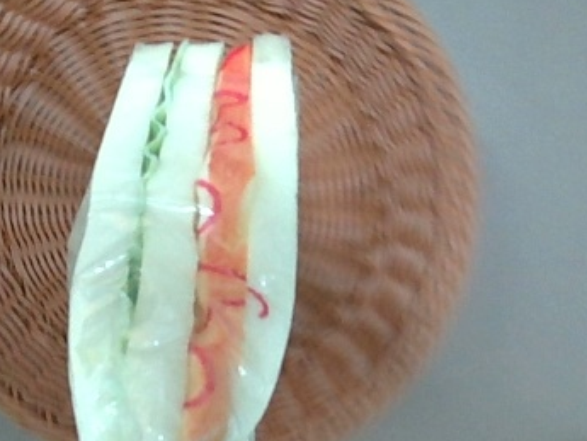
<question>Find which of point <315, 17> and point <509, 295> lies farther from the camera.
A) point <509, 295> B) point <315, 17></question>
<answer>A)</answer>
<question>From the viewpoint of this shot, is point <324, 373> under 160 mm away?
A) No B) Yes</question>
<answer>A)</answer>
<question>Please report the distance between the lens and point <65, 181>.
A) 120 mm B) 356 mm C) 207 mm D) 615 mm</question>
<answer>B)</answer>
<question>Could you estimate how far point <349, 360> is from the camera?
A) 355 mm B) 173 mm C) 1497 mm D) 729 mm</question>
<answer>A)</answer>
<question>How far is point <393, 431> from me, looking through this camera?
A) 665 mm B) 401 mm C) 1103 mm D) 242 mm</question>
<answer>B)</answer>
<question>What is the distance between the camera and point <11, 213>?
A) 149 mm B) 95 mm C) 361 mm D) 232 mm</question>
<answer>C)</answer>
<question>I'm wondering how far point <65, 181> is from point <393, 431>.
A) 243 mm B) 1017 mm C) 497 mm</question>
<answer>A)</answer>
